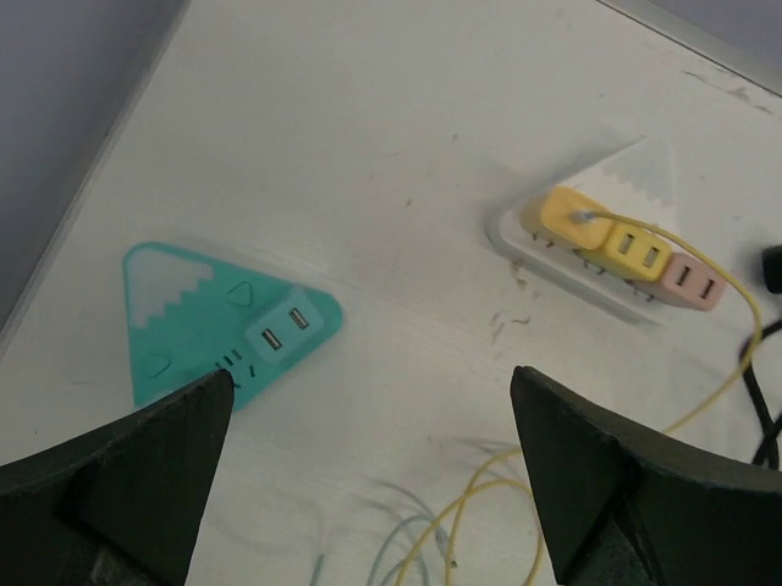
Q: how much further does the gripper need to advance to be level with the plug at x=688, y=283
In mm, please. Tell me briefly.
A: Close to 117 mm.
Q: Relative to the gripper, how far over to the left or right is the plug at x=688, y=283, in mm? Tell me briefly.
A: 187 mm to the right, approximately.
